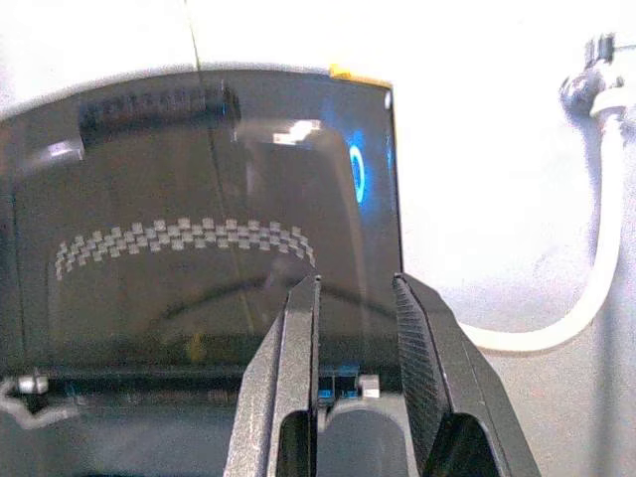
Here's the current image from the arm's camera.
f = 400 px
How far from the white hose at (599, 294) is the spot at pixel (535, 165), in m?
~0.191m
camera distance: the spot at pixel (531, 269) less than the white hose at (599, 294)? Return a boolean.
false
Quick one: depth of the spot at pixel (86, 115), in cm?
~39.0cm
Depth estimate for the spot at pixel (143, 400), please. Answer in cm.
~38.6cm
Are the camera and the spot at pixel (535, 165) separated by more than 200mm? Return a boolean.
true
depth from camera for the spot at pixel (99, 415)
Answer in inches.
~15.1in
